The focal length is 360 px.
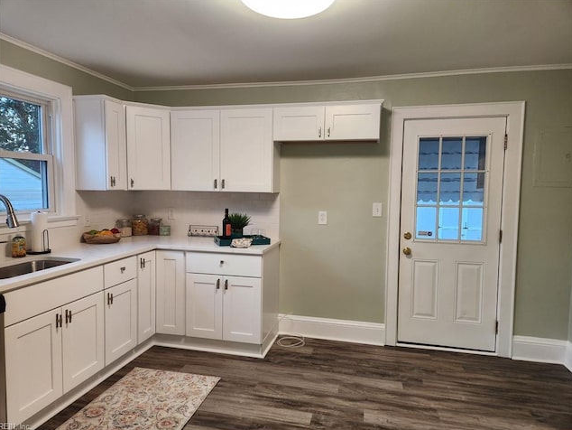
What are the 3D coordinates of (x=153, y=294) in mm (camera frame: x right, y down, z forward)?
(-1131, 676, 3096)

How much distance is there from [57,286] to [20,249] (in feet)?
2.02

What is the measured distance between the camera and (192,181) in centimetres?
334

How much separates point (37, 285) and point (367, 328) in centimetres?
258

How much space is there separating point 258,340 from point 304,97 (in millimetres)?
2183

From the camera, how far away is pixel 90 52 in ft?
8.95

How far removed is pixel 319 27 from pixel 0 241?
8.28ft

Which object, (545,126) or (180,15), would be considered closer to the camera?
(180,15)

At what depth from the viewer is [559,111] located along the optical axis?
9.46 feet

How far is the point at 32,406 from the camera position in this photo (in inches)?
78.4

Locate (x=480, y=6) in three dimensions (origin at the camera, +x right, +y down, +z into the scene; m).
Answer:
(1.05, -1.12, 1.96)

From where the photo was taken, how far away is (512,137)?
2947 millimetres

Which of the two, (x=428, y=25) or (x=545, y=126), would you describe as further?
(x=545, y=126)

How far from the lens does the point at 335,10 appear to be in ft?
6.59

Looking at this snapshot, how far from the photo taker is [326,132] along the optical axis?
10.0 ft

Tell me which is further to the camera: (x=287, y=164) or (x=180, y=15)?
(x=287, y=164)

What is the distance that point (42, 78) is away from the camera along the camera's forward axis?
2.72m

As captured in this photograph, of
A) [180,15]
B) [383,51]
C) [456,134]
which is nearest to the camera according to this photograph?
[180,15]

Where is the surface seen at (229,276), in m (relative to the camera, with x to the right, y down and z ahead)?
(-0.47, 0.52, 3.01)

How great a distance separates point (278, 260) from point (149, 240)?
3.95 feet

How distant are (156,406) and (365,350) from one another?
5.72ft

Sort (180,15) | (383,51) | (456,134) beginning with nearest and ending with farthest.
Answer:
(180,15) < (383,51) < (456,134)

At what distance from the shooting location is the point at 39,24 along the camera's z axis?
2.27m
